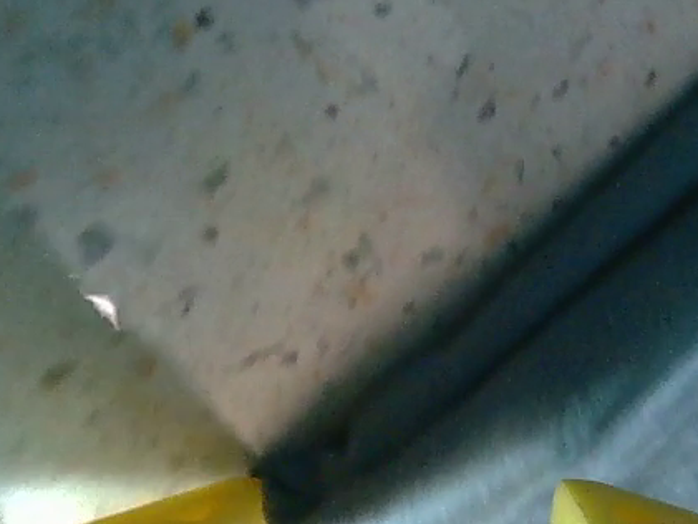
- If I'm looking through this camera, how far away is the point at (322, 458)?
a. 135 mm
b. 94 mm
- b
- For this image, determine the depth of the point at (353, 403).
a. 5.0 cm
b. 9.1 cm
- b
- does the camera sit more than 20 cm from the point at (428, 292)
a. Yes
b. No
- b
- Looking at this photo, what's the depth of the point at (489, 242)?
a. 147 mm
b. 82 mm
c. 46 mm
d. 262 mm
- b
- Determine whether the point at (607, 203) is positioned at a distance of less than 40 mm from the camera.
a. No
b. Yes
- a
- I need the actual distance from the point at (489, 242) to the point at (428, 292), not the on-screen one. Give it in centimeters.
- 1.0 cm
